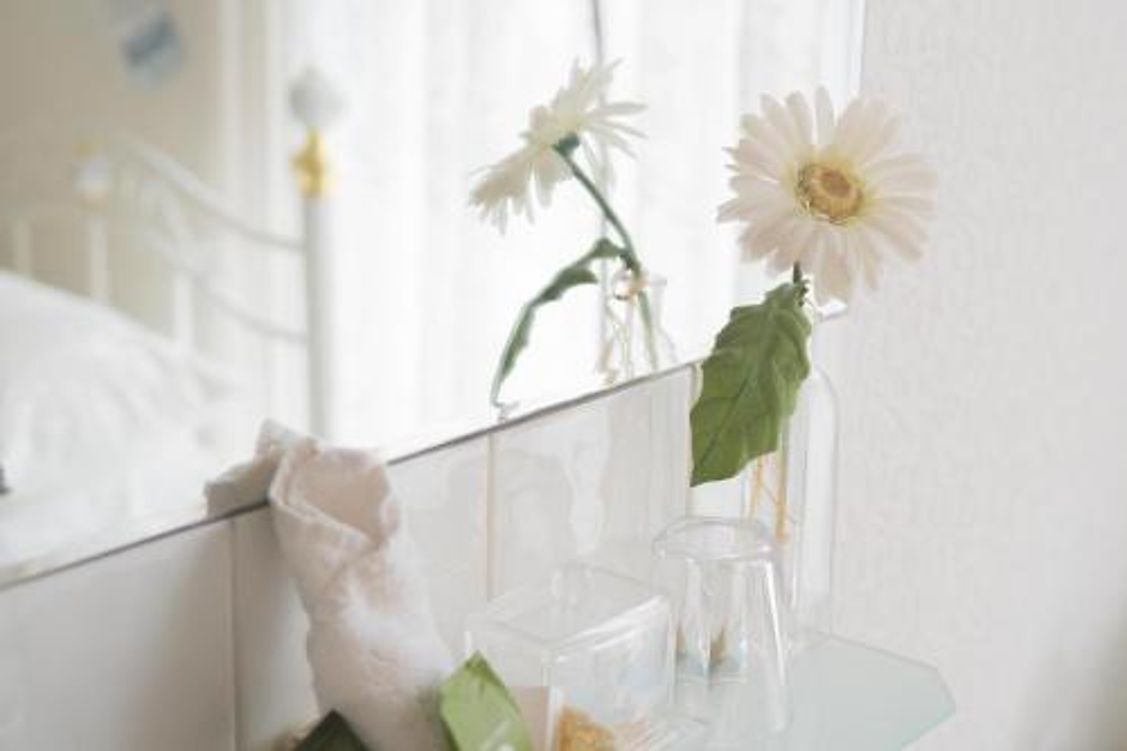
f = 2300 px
**Question:** What does the glass tumbler at (726, 625) measure lengthwise (cm)? Leave out the unit.
**Answer:** 10.5

**Question:** Is the white gerbera daisy at (828, 190)'s width under 7 centimetres?
**Answer:** No.

